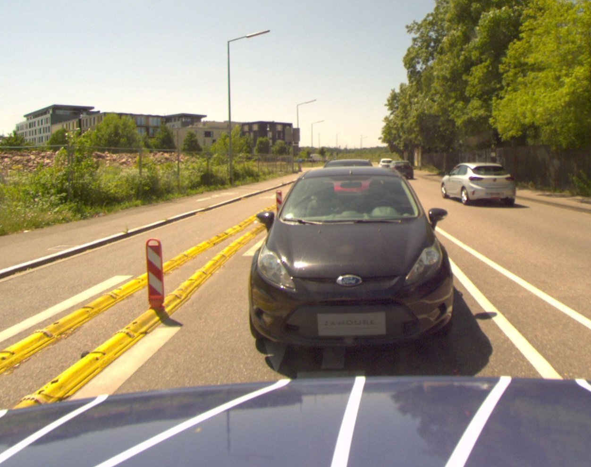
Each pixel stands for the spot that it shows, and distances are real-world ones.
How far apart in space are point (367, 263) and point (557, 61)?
13.6 meters

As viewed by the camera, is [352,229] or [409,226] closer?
[409,226]

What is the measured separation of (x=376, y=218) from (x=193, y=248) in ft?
16.2

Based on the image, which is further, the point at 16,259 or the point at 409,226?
the point at 16,259

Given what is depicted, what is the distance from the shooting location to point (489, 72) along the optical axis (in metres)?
19.2

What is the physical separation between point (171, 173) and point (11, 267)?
40.6ft

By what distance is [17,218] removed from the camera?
11.2 metres

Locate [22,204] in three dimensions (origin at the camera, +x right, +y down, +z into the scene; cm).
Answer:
(-774, -98, 1391)

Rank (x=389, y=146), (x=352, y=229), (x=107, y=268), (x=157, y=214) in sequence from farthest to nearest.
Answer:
(x=389, y=146)
(x=157, y=214)
(x=107, y=268)
(x=352, y=229)

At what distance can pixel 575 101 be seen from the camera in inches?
506

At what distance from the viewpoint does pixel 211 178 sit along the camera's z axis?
23082mm

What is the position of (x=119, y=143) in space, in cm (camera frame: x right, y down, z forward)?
(-2534, -1365, 6710)

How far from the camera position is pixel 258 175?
106 feet

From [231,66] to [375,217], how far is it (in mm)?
21838

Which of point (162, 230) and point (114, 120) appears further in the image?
point (114, 120)

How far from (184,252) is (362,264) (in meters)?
5.76

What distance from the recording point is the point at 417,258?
3.42 meters

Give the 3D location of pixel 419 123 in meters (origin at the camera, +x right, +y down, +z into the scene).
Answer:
(9.40, -8.07, 30.30)

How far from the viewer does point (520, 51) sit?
1691 centimetres

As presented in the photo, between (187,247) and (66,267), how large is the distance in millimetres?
2052

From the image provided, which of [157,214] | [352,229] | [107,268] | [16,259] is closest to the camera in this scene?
[352,229]

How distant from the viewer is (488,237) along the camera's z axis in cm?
867

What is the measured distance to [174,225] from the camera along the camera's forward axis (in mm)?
12257
